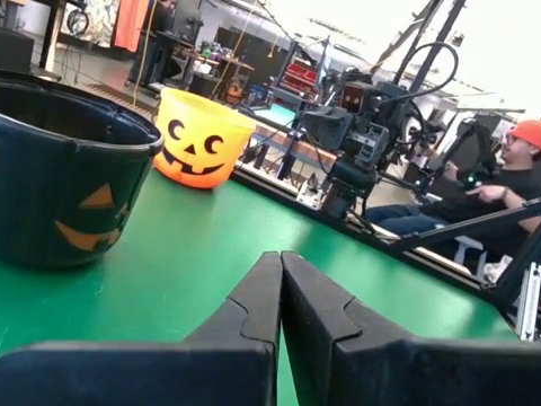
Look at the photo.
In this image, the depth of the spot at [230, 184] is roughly 73.3 centimetres.
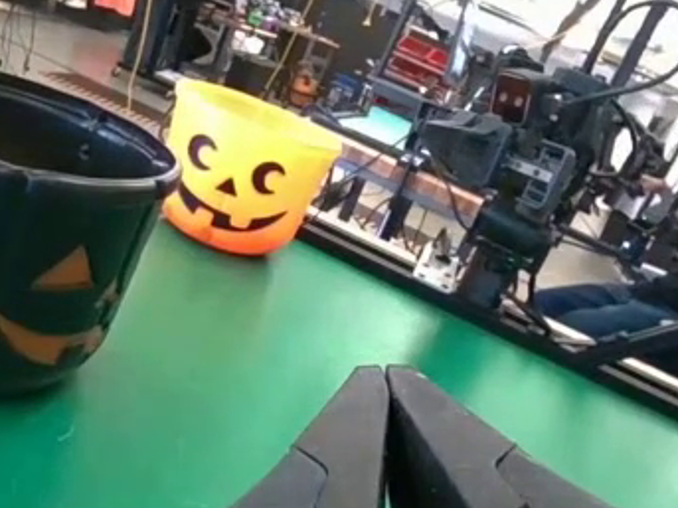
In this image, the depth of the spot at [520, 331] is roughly 73.7 centimetres.
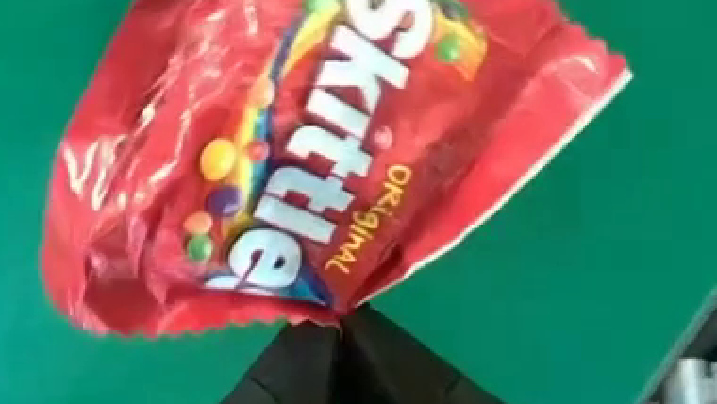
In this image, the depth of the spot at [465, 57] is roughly 9.0 centimetres.
